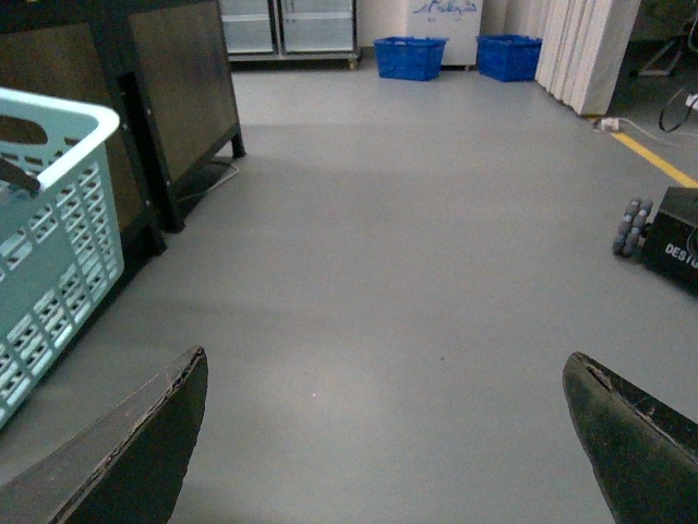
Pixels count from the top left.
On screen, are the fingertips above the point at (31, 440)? Yes
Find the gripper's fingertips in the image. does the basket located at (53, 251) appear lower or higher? Higher
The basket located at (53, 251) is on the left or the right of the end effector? Left
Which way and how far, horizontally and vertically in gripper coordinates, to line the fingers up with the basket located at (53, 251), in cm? Left by 26.6 cm and down by 10.6 cm
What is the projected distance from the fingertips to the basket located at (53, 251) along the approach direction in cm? 25.4 cm
